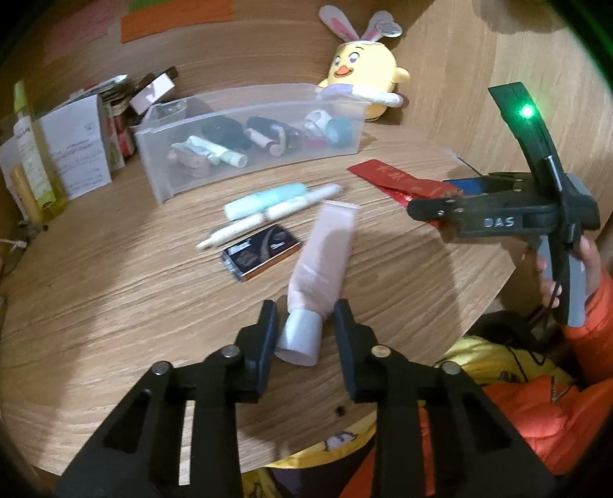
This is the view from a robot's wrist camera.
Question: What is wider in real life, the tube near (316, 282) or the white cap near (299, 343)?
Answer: the tube

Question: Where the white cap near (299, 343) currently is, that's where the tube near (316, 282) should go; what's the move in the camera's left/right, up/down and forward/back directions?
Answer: left by 1 centimeter; down by 2 centimeters; back by 3 centimeters

